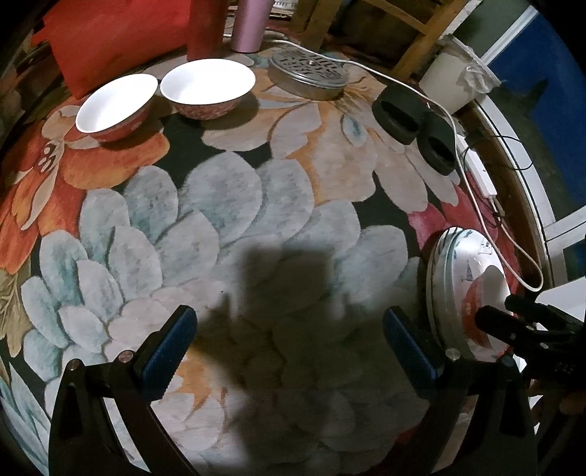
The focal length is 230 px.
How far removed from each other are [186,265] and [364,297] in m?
0.176

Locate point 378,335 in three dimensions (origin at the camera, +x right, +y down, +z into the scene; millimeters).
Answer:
(91, 97, 212)

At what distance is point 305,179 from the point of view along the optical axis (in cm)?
24.6

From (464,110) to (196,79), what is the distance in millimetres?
853

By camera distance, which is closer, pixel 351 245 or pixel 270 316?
pixel 270 316

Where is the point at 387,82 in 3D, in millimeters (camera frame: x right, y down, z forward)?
(242, -413, 428)

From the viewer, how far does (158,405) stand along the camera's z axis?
13.1 centimetres

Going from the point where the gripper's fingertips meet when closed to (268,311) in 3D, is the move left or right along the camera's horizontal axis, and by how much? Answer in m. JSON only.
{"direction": "left", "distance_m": 0.021}

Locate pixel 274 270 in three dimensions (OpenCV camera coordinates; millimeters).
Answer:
(-16, 24, 204)

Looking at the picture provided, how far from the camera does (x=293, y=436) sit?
0.502 ft

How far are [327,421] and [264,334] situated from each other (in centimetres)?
11.1

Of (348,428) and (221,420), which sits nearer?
(221,420)

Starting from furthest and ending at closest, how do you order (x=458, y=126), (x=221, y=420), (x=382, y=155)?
(x=458, y=126) > (x=382, y=155) > (x=221, y=420)

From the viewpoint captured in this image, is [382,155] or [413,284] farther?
[382,155]

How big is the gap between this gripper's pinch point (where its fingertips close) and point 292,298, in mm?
71

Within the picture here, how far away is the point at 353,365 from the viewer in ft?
0.635

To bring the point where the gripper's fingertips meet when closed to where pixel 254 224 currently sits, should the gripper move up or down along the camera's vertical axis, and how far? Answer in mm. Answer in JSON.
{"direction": "up", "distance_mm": 54}

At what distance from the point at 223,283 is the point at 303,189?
0.129 meters

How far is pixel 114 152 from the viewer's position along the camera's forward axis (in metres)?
0.188

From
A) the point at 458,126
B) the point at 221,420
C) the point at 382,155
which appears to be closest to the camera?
the point at 221,420

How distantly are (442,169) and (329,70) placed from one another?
27.3 cm

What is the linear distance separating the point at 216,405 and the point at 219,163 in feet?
0.774

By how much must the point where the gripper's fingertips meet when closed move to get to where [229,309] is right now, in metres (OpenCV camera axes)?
(-0.054, 0.020, 0.051)

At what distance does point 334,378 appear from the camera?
0.185 metres

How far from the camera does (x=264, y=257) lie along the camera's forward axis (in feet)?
0.671

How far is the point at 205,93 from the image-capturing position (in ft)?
0.752

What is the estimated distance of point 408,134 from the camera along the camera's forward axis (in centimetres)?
32.2
